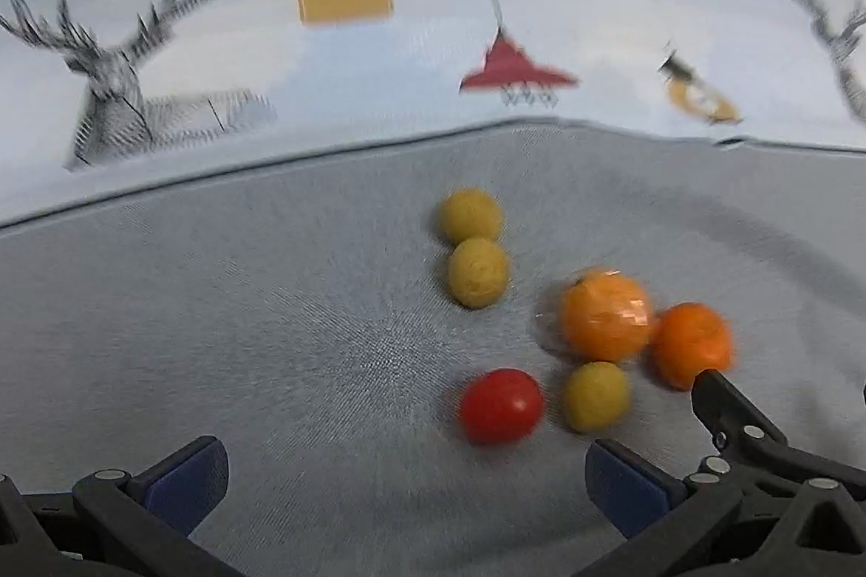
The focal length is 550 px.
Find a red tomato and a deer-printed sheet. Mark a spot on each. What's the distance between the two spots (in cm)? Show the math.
Red tomato: at (502, 404), depth ≈ 19.1 cm
Deer-printed sheet: at (116, 4), depth ≈ 28.2 cm
Gap across the image ≈ 32.5 cm
Depth gap = 28.2 - 19.1 = 9.1 cm
Total distance = √(gap across the image² + depth gap²) = √(32.5² + 9.1²) = 33.7 cm
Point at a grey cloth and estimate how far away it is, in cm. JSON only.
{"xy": [276, 311], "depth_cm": 22.4}
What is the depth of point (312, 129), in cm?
27.6
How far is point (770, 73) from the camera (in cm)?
34.8
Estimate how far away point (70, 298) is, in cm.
21.8
